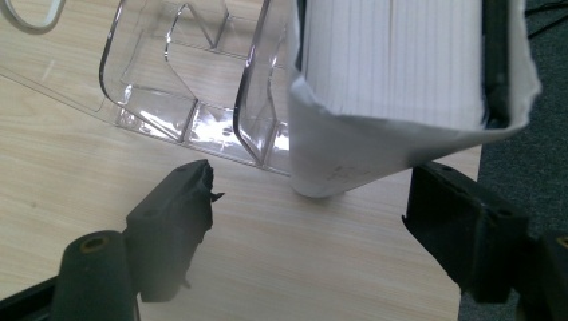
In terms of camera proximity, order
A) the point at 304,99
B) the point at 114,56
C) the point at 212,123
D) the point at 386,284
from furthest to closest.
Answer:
the point at 212,123 → the point at 386,284 → the point at 114,56 → the point at 304,99

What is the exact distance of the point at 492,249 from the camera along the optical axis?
6.5cm

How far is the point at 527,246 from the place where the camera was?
0.06 metres

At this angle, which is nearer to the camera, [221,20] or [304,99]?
[304,99]

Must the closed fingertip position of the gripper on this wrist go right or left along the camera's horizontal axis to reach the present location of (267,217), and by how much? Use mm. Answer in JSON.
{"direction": "left", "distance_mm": 23}

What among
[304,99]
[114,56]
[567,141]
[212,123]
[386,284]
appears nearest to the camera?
[304,99]

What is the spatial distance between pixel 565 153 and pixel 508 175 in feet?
0.60

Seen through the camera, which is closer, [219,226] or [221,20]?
[219,226]

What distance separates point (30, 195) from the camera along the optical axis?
282 mm

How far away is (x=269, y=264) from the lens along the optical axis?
25.3 centimetres

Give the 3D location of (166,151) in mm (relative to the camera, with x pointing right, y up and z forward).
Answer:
(-112, 8, 278)

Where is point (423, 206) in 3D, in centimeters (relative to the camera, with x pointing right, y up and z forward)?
(4.3, -1.4, 8.9)

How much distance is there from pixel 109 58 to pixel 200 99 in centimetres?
12.6

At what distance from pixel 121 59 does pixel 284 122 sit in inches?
5.61

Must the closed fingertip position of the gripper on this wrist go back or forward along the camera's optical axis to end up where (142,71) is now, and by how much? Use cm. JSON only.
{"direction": "forward", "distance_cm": 8.6}

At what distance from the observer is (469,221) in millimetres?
70

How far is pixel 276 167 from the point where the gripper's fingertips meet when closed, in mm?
155

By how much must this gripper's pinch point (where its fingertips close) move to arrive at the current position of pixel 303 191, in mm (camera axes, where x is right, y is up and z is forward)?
(7, -19, 121)

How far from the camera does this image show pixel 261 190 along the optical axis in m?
0.27

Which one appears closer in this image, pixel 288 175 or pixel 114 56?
pixel 114 56

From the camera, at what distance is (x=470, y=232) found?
0.07 metres

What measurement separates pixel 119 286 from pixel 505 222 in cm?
7.9

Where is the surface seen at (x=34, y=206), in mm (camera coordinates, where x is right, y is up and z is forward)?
(-241, -45, 280)

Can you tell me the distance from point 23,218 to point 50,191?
0.04 metres

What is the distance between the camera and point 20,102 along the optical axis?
30.0 centimetres

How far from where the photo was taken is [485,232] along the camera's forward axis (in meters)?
0.07

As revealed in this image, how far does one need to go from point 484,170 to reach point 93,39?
3.336 ft
